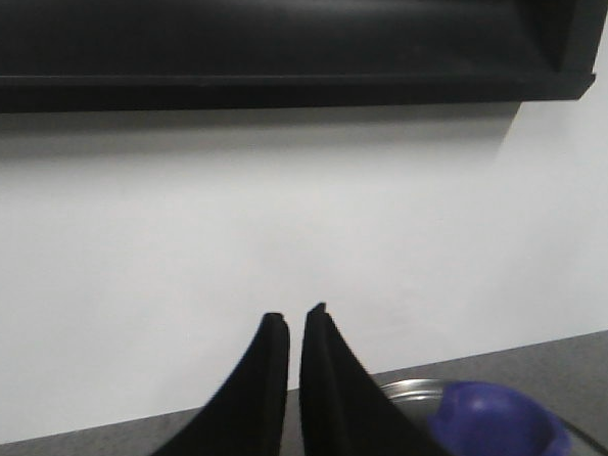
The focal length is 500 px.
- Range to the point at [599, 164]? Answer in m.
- Around 0.530 meters.
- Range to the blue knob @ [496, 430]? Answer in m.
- Around 0.238 meters.
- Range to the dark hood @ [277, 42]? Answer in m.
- Around 0.347 meters.
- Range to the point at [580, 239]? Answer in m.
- Around 0.558 meters.
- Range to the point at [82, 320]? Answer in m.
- Around 0.423 meters.
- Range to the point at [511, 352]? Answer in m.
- Around 0.582 meters.
